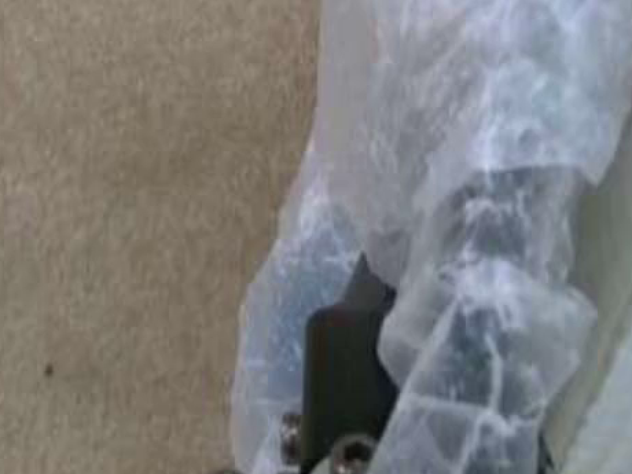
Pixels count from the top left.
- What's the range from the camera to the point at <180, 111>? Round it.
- 16 inches
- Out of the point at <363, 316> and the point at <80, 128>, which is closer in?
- The point at <363, 316>
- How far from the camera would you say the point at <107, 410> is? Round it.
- 14 inches
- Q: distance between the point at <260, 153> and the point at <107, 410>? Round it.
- 5 inches
